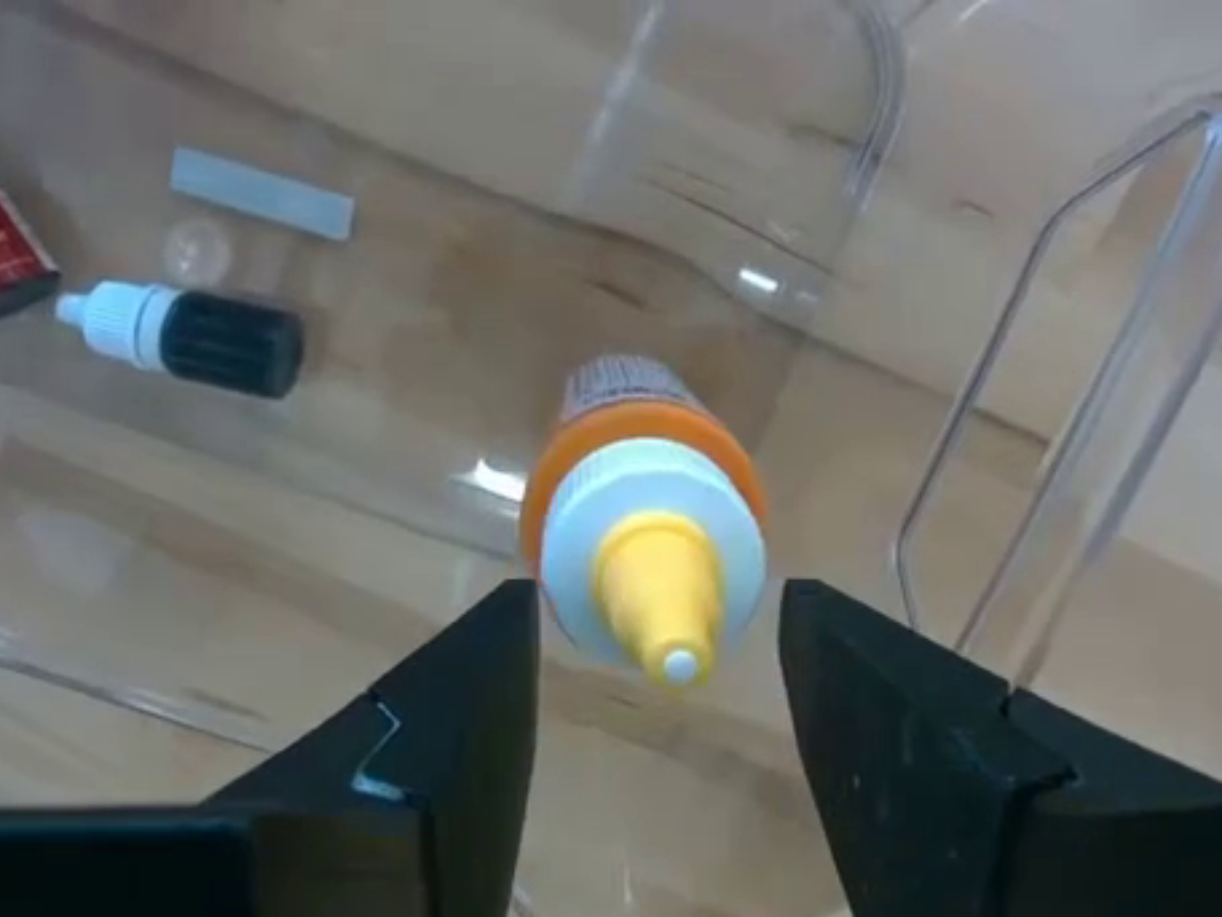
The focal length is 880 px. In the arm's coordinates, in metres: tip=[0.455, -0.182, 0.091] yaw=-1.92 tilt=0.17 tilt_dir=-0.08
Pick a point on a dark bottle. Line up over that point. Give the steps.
Dark bottle: pixel (202, 339)
Spot straight below the gripper: (682, 630)
Gap right in the image: about -0.093 m
Gap up in the image: about 0.033 m
Image right, in the arm's axes = (cos(yaw), sin(yaw)) = (cos(-1.92), sin(-1.92)) = (-0.342, -0.940)
Image up, in the arm's axes = (-sin(yaw), cos(yaw)) = (0.940, -0.342)
Move = gap right * image right + gap up * image up = -0.093 * (-0.342, -0.940) + 0.033 * (0.940, -0.342) = (0.063, 0.076) m
Target = tip + move = (0.455, -0.182) + (0.063, 0.076) = (0.518, -0.106) m
Distance to move = sqrt(0.063^2 + 0.076^2) = 0.099 m
Lined up before the move (within 0.02 m)? 0.099 >= 0.02, so no
